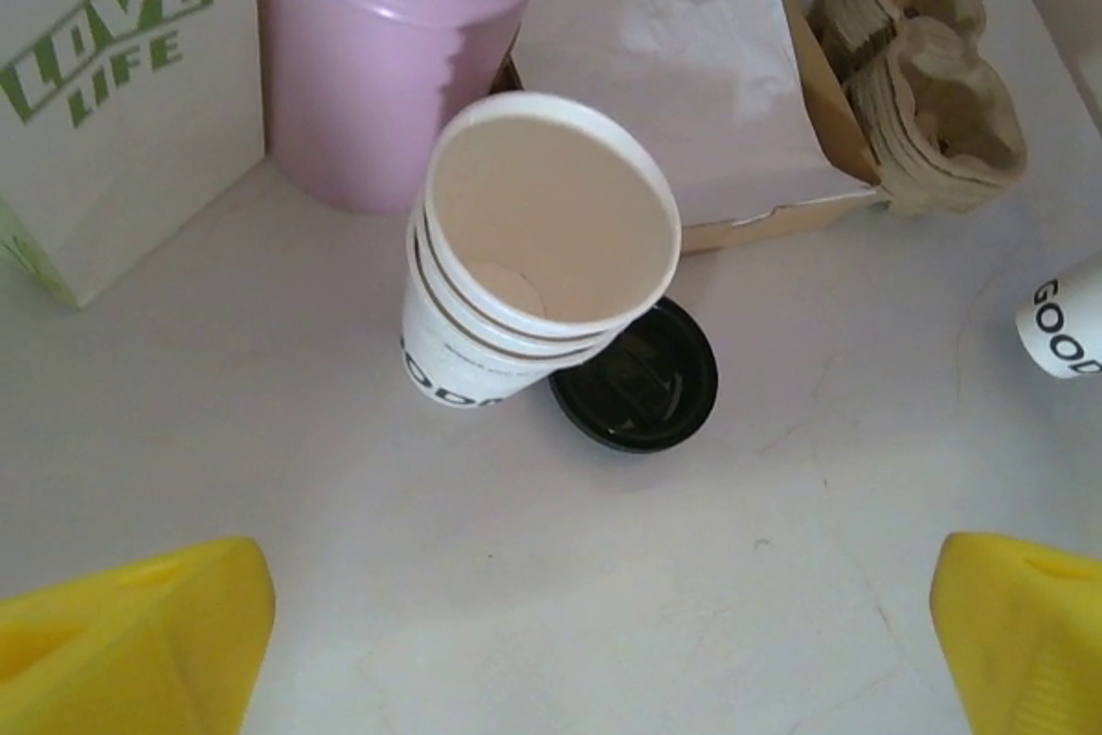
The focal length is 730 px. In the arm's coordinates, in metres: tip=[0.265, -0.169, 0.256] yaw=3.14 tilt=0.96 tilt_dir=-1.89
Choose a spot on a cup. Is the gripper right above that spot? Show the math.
Cup: pixel (1101, 315)
Spot straight below the gripper: (366, 626)
Error right in the picture ≈ 0.390 m
Error up in the picture ≈ 0.166 m
Picture right, in the arm's axes = (cos(yaw), sin(yaw)) = (cos(3.14), sin(3.14)) = (-1.000, 0.002)
Picture up, in the arm's axes = (-sin(yaw), cos(yaw)) = (-0.002, -1.000)
Move = error right × picture right + error up × picture up = 0.390 × (-1.000, 0.002) + 0.166 × (-0.002, -1.000) = (-0.390, -0.165) m
Goal = tip + move = (0.265, -0.169) + (-0.390, -0.165) = (-0.125, -0.334) m
Length of the move = √((-0.390)² + (-0.165)²) = 0.423 m
Lined up (within 0.02 m)? 0.423 ≥ 0.02, so no
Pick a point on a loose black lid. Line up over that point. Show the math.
Loose black lid: pixel (638, 384)
Spot straight below the gripper: (366, 626)
Error right in the picture ≈ 0.122 m
Error up in the picture ≈ 0.116 m
Picture right, in the arm's axes = (cos(yaw), sin(yaw)) = (cos(3.14), sin(3.14)) = (-1.000, 0.002)
Picture up, in the arm's axes = (-sin(yaw), cos(yaw)) = (-0.002, -1.000)
Move = error right × picture right + error up × picture up = 0.122 × (-1.000, 0.002) + 0.116 × (-0.002, -1.000) = (-0.122, -0.116) m
Goal = tip + move = (0.265, -0.169) + (-0.122, -0.116) = (0.143, -0.285) m
Length of the move = √((-0.122)² + (-0.116)²) = 0.168 m
Lined up to begin with (within 0.02 m)? 0.168 ≥ 0.02, so no
